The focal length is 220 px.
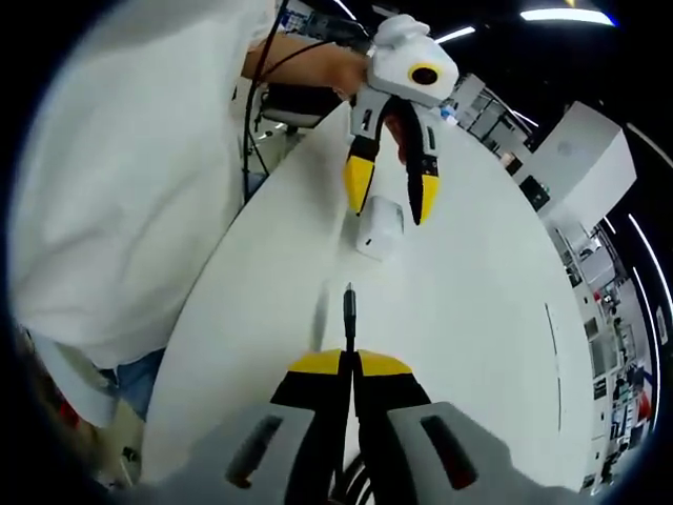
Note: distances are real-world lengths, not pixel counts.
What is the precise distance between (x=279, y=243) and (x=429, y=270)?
15.6 centimetres

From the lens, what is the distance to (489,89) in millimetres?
3687

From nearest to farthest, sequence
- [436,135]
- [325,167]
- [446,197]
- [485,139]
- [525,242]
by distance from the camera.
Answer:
[436,135], [325,167], [446,197], [525,242], [485,139]

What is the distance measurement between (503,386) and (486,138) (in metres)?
6.379

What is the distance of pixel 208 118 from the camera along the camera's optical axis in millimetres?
136

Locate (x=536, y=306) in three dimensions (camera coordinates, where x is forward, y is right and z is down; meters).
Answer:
(0.319, 0.377, 0.103)

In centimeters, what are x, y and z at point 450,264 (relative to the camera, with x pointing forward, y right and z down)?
(25.4, 12.5, 1.1)

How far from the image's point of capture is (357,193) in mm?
182

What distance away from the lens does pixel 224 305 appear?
0.423ft

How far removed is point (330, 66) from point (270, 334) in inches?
11.81

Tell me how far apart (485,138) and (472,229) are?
6.169 m

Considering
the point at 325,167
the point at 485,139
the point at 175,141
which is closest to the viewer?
the point at 175,141

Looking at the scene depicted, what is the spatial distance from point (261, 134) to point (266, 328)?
1.788 metres

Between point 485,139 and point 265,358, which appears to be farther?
point 485,139

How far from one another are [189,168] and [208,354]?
0.446 feet

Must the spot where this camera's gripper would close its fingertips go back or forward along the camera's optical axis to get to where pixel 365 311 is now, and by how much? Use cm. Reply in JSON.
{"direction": "forward", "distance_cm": 4.3}

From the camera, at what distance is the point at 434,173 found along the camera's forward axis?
0.195 m

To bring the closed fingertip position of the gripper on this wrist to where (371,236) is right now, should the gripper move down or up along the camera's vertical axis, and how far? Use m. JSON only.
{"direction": "up", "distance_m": 0.072}

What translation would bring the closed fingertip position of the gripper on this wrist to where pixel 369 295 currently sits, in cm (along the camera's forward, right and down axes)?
(5.4, 0.6, -2.2)

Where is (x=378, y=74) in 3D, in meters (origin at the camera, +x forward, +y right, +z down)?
(0.147, 0.025, -0.161)

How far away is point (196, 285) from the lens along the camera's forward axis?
127mm

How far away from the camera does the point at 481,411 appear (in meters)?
0.151

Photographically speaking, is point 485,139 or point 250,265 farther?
point 485,139

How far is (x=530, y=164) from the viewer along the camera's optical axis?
2.357 metres

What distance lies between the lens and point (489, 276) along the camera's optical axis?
11.18 inches

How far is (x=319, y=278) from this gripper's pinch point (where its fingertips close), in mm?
67

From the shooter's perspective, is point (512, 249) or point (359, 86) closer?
point (359, 86)
